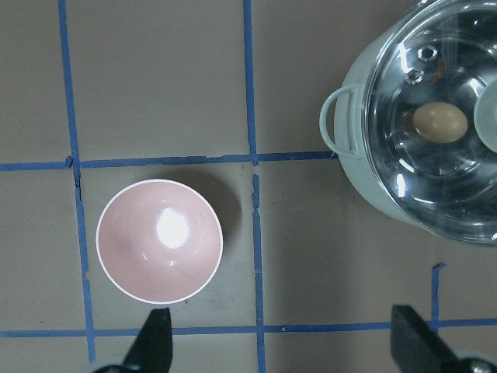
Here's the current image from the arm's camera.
**lateral offset of the pink bowl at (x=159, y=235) from the gripper fingers? Reply in plain English.**
Roughly 136 mm left.

**distance from fingertips to the egg? Reply in plain English.**
That's about 316 mm.

**How far forward is the pink bowl, measured from the fingertips along where the gripper points? Reply in plain English.**
Roughly 315 mm ahead of the tips.

